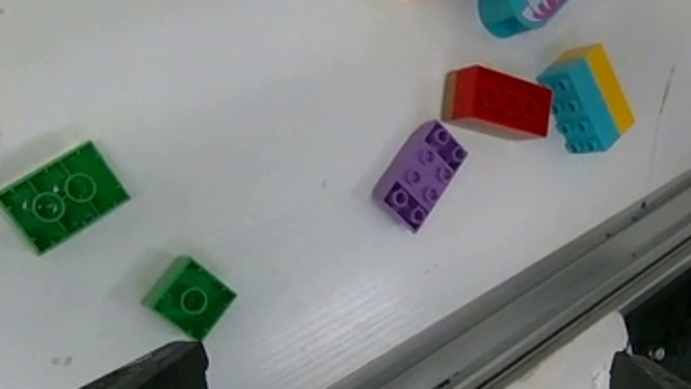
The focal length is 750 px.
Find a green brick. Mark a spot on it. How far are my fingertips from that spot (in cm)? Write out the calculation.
Where the fingertips would meet: at (402, 365), depth ~ 14.9 cm
Green brick: at (67, 194), depth ~ 33.0 cm
Ahead = object depth - fingertip depth = 33.0 - 14.9 = 18.1 cm
Right of the fingertips ~ -15.7 cm
Down from the fingertips ~ -5.6 cm
Straight-line distance = sqrt(ahead**2 + right**2 + down**2) = sqrt(18.1**2 + (-15.7)**2 + (-5.6)**2) = 24.6 cm
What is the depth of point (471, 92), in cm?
44.6
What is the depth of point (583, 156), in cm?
54.7
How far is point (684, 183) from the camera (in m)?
0.63
